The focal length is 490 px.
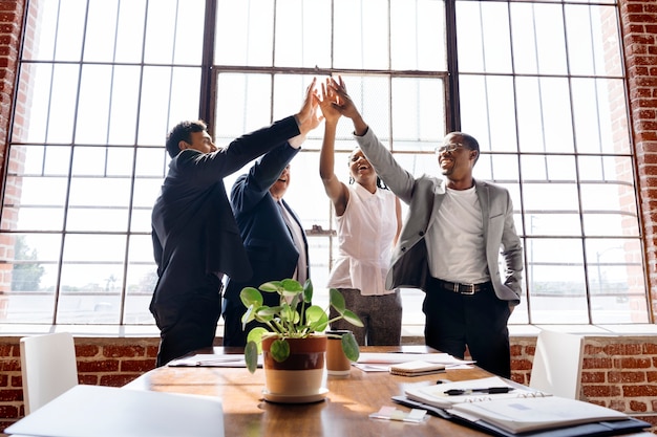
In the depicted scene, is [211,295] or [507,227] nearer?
[211,295]

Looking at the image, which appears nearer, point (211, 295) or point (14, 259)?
point (211, 295)

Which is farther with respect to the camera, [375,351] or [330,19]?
[330,19]

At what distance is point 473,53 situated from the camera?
10.8 feet

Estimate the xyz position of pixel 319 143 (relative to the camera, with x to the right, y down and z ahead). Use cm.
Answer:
(-6, -48, 308)

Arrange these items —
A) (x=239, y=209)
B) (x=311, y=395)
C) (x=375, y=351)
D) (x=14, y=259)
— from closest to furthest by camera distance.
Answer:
(x=311, y=395)
(x=375, y=351)
(x=239, y=209)
(x=14, y=259)

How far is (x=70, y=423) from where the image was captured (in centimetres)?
63

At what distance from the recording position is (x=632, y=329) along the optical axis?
2865 mm

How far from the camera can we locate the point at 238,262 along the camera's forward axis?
1.86 metres

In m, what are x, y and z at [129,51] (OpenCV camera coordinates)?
(-1.30, -1.09, 3.19)

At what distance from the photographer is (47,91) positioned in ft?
10.2

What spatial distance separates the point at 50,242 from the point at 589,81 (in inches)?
143

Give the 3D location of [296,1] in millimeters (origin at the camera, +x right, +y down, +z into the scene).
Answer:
(-215, -1462, 3285)

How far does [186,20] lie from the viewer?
3238 mm

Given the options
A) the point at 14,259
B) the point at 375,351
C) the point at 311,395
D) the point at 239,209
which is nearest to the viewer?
the point at 311,395

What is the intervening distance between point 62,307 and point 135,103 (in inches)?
52.2

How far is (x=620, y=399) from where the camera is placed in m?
2.72

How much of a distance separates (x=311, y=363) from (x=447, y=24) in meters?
2.97

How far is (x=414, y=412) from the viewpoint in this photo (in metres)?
0.87

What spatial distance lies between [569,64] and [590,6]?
1.65ft

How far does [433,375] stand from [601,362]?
1.98 metres

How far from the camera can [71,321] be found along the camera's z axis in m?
2.86

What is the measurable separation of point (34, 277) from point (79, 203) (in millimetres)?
497
